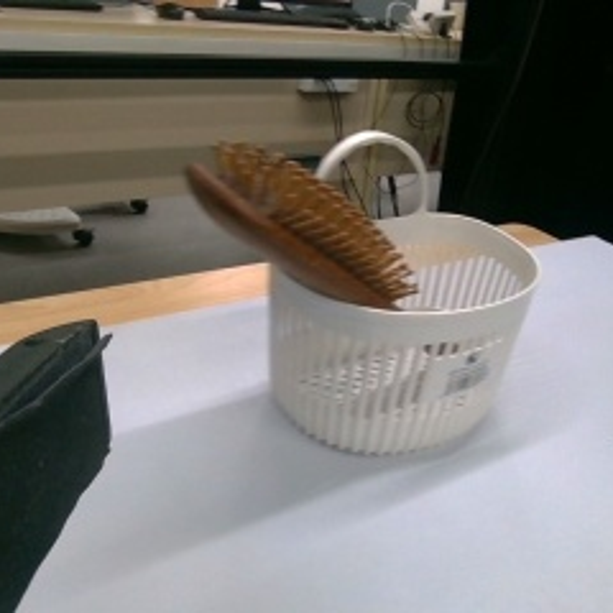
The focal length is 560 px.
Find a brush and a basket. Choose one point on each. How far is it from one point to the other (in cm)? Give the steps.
Brush: pixel (272, 203), depth ≈ 23.1 cm
Basket: pixel (386, 376), depth ≈ 28.0 cm
Gap in the image plane ≈ 9.6 cm
Depth gap = 28.0 - 23.1 = 4.9 cm
Straight-line distance = sqrt(gap in the image plane^2 + depth gap^2) = sqrt(9.6^2 + 4.9^2) = 10.8 cm
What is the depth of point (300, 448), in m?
0.32
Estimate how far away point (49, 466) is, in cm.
7.4
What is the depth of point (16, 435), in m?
0.07
